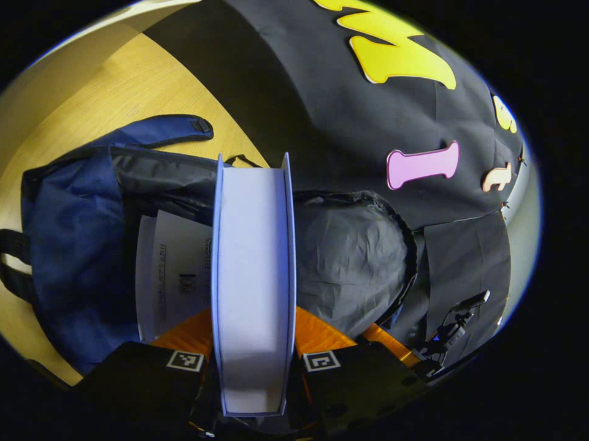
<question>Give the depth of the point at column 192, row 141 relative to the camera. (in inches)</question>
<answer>10.6 in.</answer>
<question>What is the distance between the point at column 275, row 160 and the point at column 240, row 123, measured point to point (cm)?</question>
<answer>16.5 cm.</answer>
